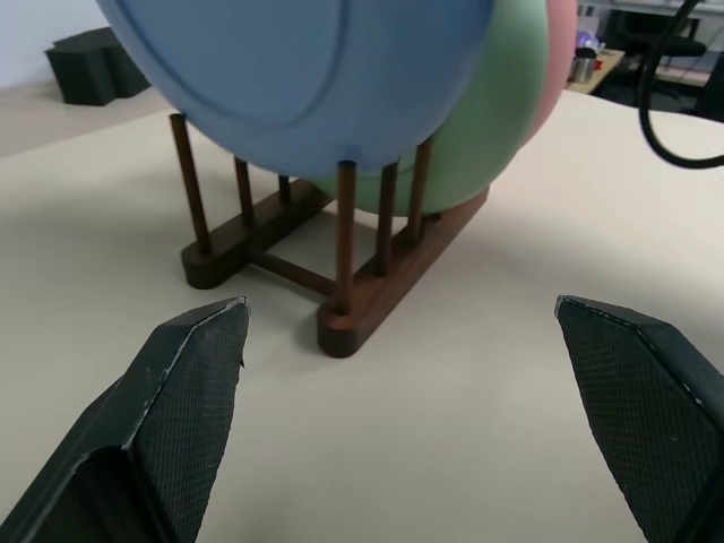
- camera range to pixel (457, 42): 0.141 m
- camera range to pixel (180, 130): 0.209 m
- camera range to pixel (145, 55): 0.180 m
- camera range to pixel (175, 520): 0.064 m
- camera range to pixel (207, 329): 0.078 m
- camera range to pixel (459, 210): 0.312 m
